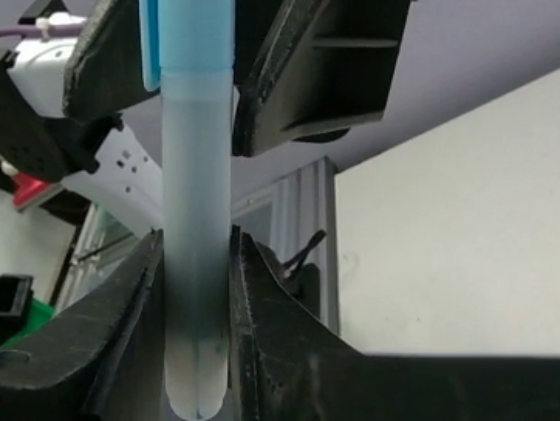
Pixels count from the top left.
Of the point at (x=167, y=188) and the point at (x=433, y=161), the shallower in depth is the point at (x=167, y=188).
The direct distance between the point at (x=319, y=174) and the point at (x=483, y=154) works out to 239 mm.
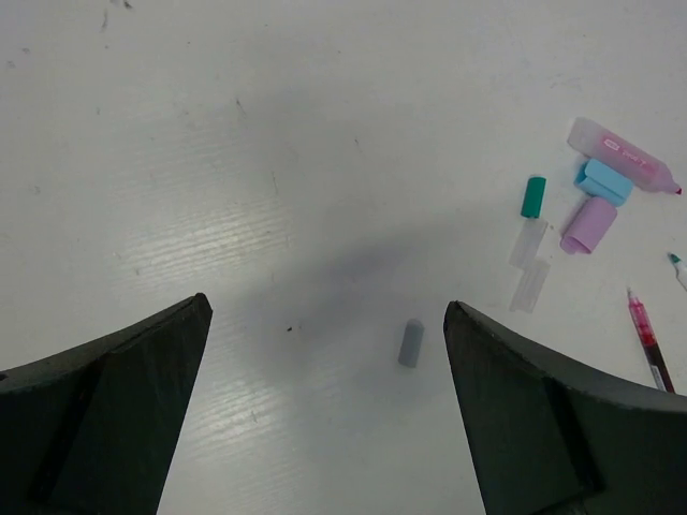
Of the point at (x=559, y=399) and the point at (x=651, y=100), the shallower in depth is the point at (x=559, y=399).
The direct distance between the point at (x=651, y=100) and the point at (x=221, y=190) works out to 346 mm.
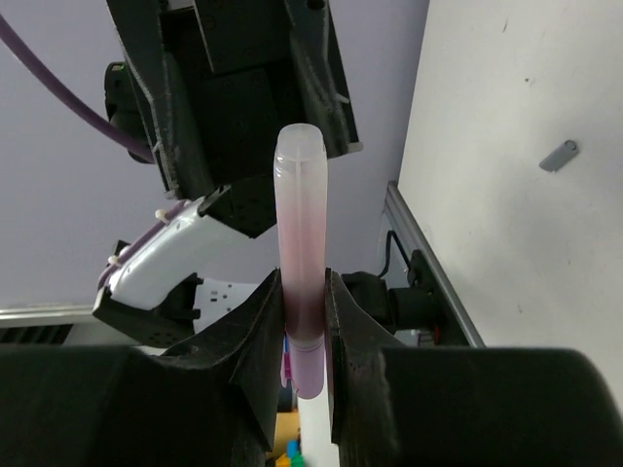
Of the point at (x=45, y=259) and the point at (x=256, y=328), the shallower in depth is the point at (x=256, y=328).
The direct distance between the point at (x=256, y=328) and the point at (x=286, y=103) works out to 135 mm.
